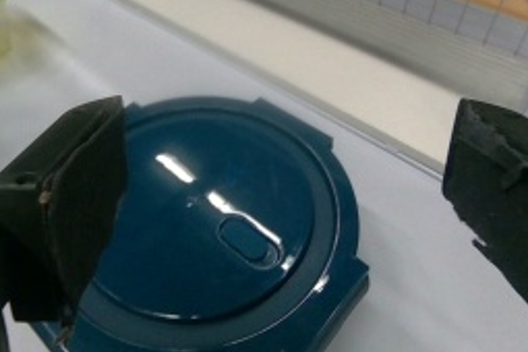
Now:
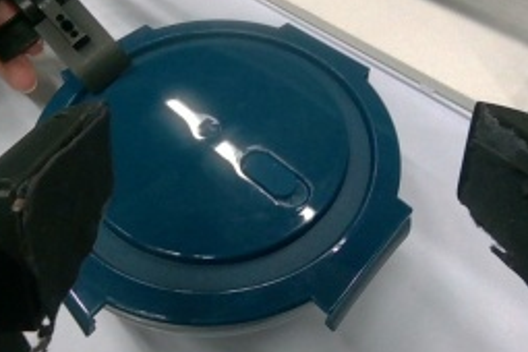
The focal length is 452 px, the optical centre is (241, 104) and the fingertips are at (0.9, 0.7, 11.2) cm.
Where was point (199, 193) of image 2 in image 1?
[181, 259]
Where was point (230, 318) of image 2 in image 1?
out of view
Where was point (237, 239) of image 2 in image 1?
[215, 299]
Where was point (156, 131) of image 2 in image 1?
[142, 195]
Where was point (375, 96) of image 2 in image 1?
[338, 164]
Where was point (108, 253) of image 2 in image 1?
[98, 315]
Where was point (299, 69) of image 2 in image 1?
[269, 141]
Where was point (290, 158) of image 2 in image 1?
[262, 223]
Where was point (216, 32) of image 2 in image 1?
[195, 108]
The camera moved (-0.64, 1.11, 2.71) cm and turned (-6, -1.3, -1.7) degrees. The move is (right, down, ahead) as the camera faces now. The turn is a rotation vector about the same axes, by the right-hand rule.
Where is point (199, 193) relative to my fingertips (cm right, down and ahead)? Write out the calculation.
Match in image 1: (181, 259)
Lens distortion: small
Without the rotation = (181, 259) rotated by (6, 1.3, 1.7) degrees = (189, 206)
Disparity in y = 206 - 193 = 13 px
Pixels from centre = 206 - 104 = 102 px
Depth = (focal length * move down - pixels from centre * move ahead) / disparity = (452 * 1.11 - 102 * 2.71) / 13 = (501.72 - 276.42) / 13 = 225.3 / 13 = 17.3 cm
Right of the camera = (x - centre x) * depth / focal length = (199 - 241) * 17.3 / 452 = -1.6 cm
Down from the camera = (y - centre y) * depth / focal length = (193 - 104) * 17.3 / 452 = 3.4 cm
From the fingertips = (right, down, depth) - fingertips = (-1.6, 3.4, 17.3) - (0.9, 0.7, 11.2) = (-2.5, 2.7, 6.1) cm
Between the fingers? no
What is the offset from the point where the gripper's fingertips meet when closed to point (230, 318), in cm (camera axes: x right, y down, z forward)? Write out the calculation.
Match in image 1: out of view, so can't triangulate
Depth ~ 13.7 cm
Right of the camera = (x - centre x) * depth / focal length = (230 - 241) * 13.7 / 452 = -0.3 cm
Down from the camera = (y - centre y) * depth / focal length = (318 - 104) * 13.7 / 452 = 6.5 cm
From the fingertips = (right, down, depth) - fingertips = (-0.3, 6.5, 13.7) - (0.9, 0.7, 11.2) = (-1.2, 5.8, 2.5) cm
Between the fingers? no
